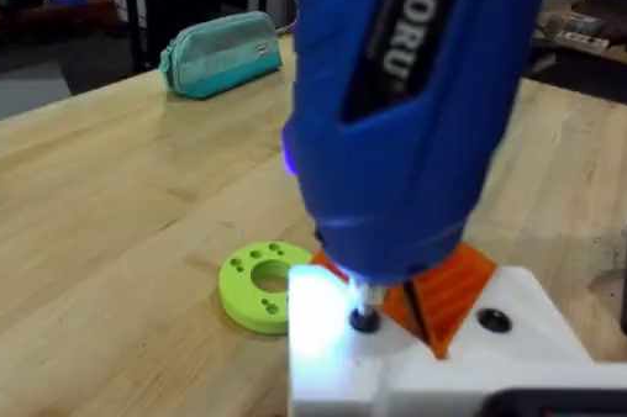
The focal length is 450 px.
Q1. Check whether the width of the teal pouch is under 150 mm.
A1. Yes.

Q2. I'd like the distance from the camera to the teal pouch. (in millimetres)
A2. 640 mm from the camera.

